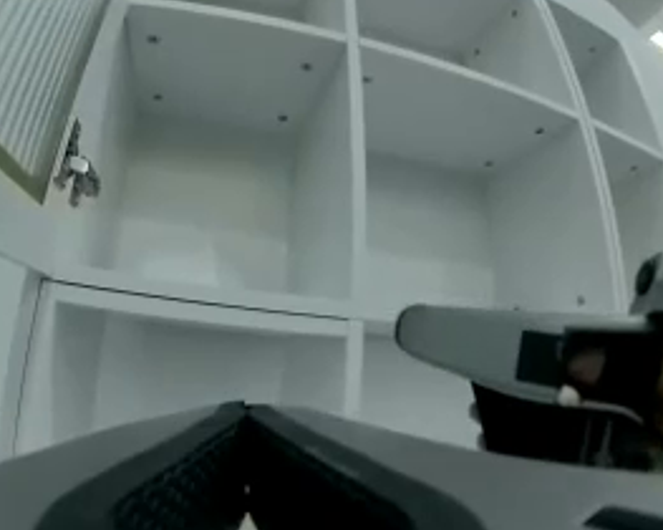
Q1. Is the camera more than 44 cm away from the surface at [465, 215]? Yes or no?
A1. Yes

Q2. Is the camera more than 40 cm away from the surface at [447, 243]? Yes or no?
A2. Yes

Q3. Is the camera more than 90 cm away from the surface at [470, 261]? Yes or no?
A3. No

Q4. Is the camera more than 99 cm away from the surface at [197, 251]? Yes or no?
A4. No

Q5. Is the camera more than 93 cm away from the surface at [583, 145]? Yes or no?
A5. No

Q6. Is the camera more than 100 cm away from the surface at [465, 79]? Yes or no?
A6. No

